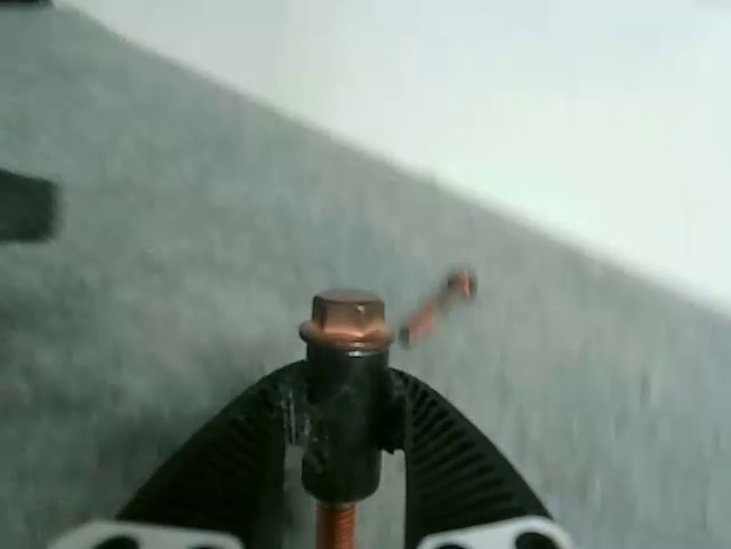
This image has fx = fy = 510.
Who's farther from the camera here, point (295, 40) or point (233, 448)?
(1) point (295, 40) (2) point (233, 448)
1
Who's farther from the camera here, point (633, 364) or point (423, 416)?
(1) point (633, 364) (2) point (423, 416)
1
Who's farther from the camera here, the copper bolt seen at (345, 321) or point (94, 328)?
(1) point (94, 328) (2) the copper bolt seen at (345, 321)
1
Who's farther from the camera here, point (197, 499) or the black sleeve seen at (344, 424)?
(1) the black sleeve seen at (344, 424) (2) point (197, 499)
1
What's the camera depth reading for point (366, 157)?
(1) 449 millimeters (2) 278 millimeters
1
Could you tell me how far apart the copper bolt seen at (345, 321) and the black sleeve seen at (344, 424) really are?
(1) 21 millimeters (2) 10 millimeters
1
